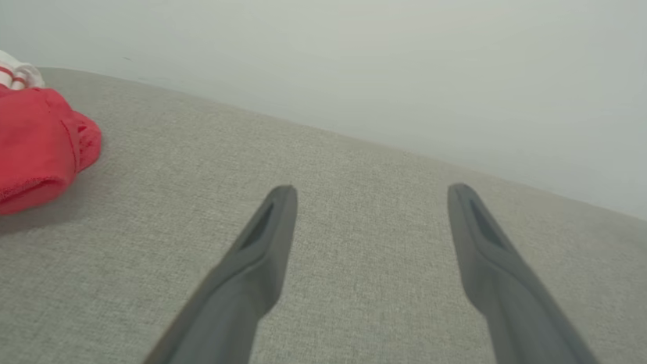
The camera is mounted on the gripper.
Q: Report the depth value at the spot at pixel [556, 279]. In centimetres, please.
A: I'd estimate 31.1 cm.
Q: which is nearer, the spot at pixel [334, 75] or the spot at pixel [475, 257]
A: Should be the spot at pixel [475, 257].
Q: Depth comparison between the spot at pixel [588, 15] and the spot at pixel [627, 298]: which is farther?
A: I'd go with the spot at pixel [588, 15].
